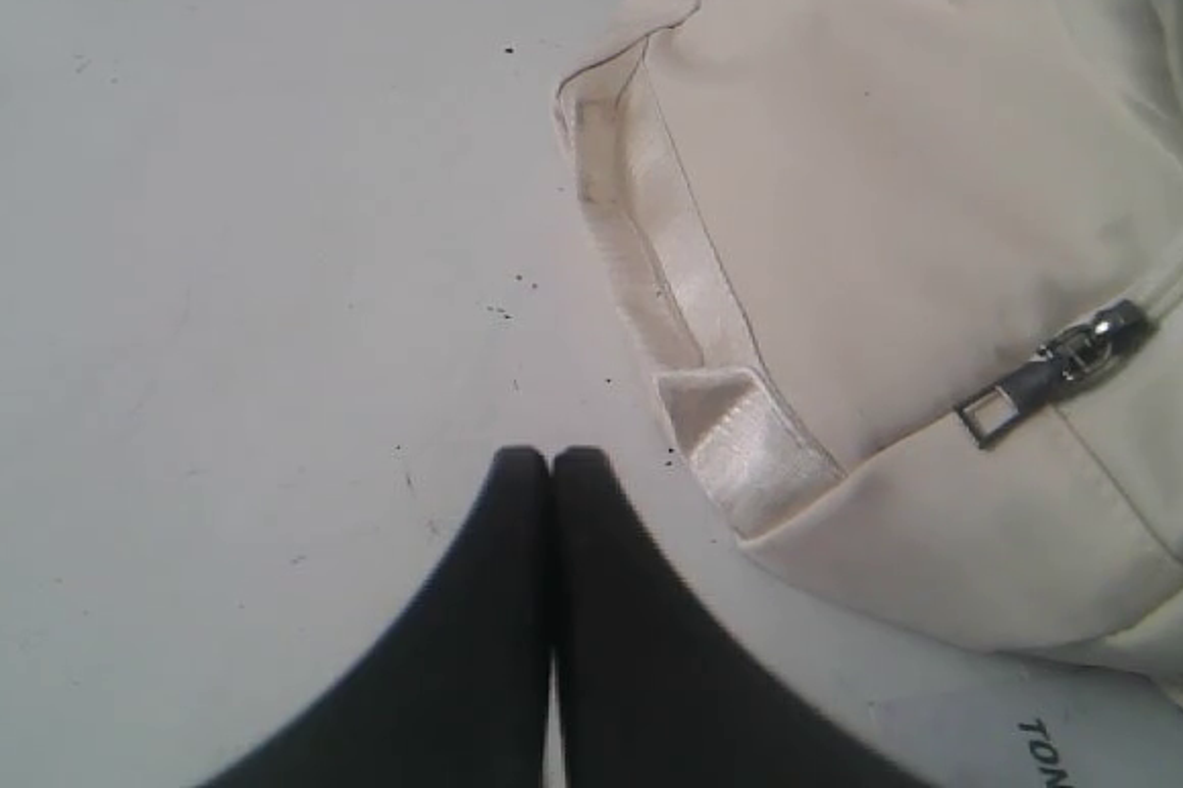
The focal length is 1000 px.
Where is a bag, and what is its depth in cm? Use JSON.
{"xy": [876, 123], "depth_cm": 27.0}
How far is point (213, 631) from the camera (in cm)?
24.8
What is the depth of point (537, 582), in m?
0.087
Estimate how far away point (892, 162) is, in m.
0.261
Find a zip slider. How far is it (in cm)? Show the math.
Position in the image: (1090, 350)
Endpoints: (1039, 347), (1071, 394)
Size in the image = √((1071 - 1039)² + (394 - 347)²) = 57 px
True size ≈ 1.1 cm
Depth = focal length × true size / size in the image = 1000 × 1.1 / 57 = 19.3 cm
